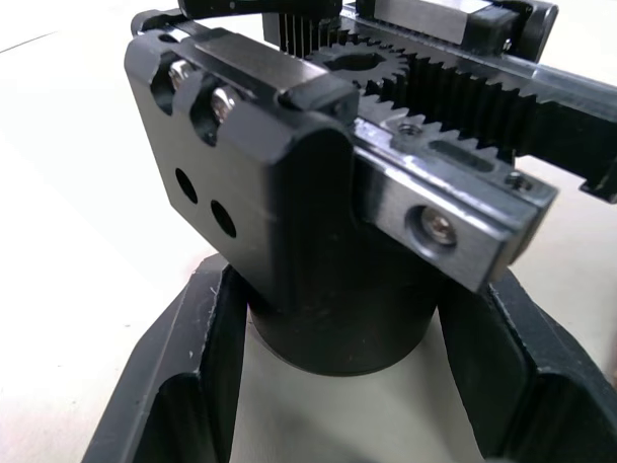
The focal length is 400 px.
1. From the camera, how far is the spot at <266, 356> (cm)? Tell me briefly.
The spot at <266, 356> appears at a camera distance of 9.4 centimeters.
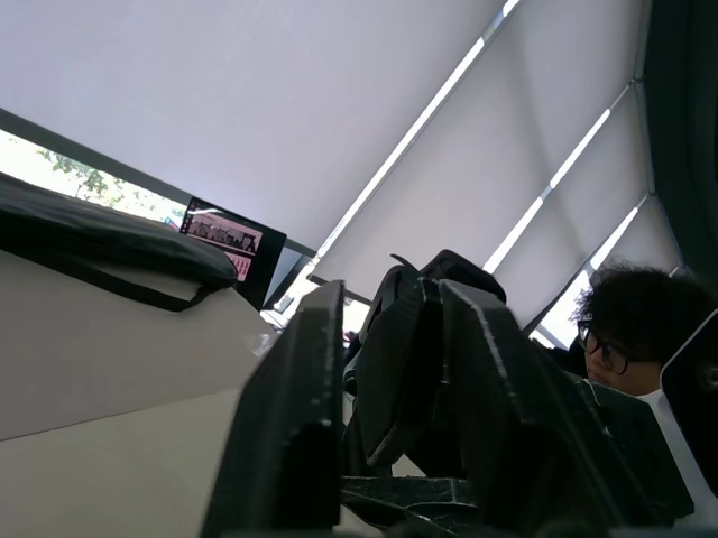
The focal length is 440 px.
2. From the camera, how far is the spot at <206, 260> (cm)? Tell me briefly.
The spot at <206, 260> appears at a camera distance of 62.4 centimeters.
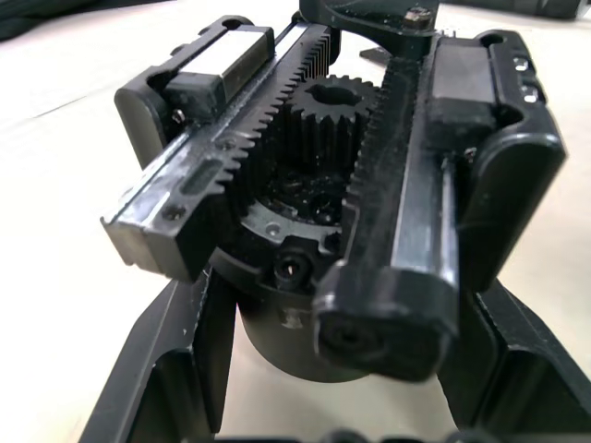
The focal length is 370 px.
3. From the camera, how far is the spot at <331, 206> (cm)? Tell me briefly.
The spot at <331, 206> appears at a camera distance of 6.6 centimeters.
